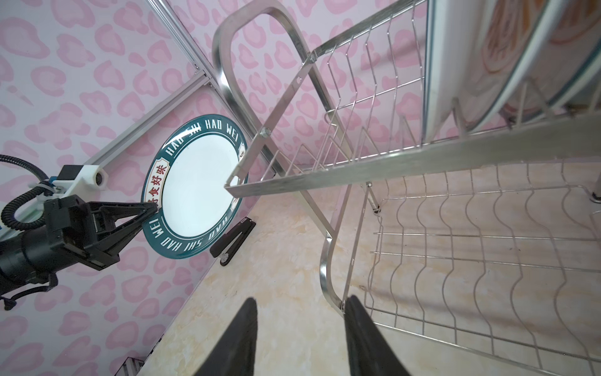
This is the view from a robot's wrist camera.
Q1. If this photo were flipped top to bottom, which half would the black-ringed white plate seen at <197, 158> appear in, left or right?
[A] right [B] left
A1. [B]

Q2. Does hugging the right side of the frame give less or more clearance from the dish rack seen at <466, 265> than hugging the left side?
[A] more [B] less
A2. [B]

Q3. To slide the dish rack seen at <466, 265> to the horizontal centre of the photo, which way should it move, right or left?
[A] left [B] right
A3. [A]

